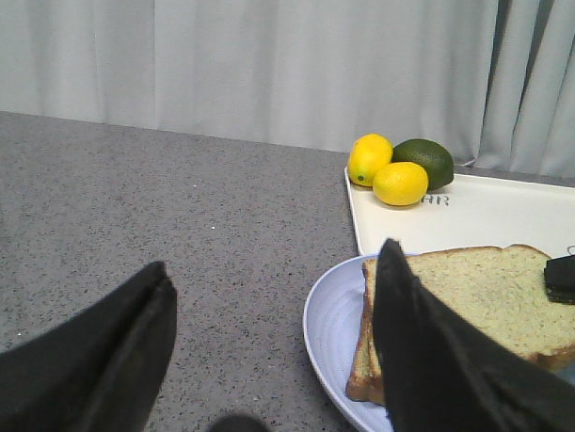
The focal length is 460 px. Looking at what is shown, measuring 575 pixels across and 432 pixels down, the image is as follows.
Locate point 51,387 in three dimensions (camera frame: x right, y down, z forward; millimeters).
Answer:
(-32, 23, 65)

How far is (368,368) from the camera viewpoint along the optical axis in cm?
33.5

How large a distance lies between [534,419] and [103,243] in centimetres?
46.0

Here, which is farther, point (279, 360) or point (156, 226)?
point (156, 226)

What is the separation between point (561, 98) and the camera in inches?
28.11

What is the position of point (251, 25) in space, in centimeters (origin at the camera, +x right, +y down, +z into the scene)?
(-5.3, -28.0, 67.0)

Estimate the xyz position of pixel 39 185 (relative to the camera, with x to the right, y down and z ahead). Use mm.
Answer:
(-299, -37, 557)

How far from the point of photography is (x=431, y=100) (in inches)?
28.64

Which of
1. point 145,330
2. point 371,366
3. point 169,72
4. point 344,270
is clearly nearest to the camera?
point 145,330

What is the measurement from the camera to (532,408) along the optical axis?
0.07 m

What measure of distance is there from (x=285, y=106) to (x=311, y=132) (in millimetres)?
61

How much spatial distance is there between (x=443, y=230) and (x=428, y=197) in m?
0.09

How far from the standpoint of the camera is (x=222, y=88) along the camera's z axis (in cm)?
71.5

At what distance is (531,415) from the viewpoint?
65 mm

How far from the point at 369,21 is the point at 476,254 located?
43.2 cm

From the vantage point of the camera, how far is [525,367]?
75 mm

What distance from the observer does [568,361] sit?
1.038 feet

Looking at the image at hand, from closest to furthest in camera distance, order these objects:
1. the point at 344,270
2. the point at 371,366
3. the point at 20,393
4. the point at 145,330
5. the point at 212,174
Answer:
the point at 20,393 → the point at 145,330 → the point at 371,366 → the point at 344,270 → the point at 212,174

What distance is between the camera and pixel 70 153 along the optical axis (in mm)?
641

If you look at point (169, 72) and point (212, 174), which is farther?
point (169, 72)

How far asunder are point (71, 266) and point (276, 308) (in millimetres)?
194

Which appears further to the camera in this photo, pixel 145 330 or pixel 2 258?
pixel 2 258

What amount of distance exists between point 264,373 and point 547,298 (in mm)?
211
